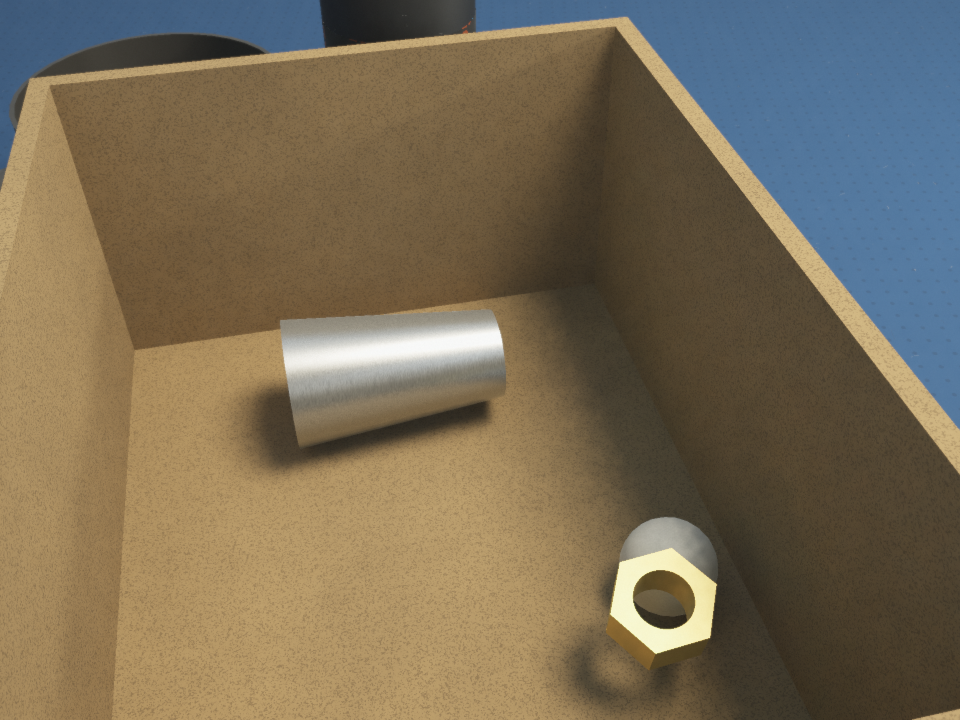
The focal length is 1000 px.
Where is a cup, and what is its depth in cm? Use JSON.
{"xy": [388, 369], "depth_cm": 49.1}
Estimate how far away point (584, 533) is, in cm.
48.0
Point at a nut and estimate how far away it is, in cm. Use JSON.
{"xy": [670, 581], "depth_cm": 40.4}
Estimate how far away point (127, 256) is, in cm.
54.2
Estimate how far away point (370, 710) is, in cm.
41.3
